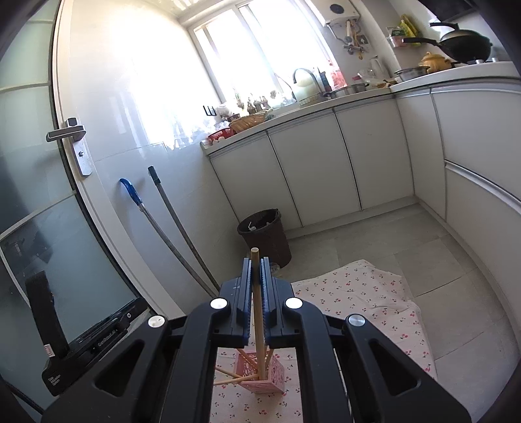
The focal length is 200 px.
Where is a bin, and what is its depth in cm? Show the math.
Location: (268, 237)
Endpoints: (247, 245), (285, 235)
Size in the image = √((285 - 247)² + (245 - 235)²) = 39 px
True size ≈ 21.7 cm
Depth = focal length · true size / size in the image = 200 · 21.7 / 39 = 111.3 cm
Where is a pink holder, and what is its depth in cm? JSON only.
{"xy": [274, 385], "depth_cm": 27.4}
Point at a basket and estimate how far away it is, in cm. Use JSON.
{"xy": [246, 122], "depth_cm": 116.5}
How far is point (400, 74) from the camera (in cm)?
67.0
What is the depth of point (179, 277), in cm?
73.9
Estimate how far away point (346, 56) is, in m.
1.125
